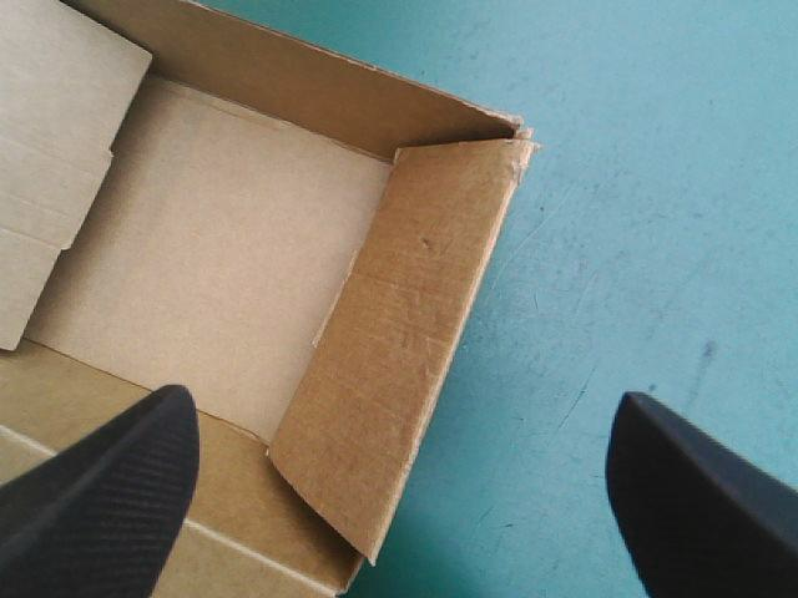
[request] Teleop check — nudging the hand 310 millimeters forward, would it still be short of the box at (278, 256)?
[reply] no
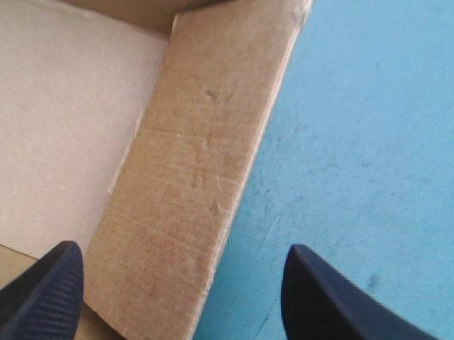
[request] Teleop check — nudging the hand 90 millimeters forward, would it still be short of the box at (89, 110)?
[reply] yes
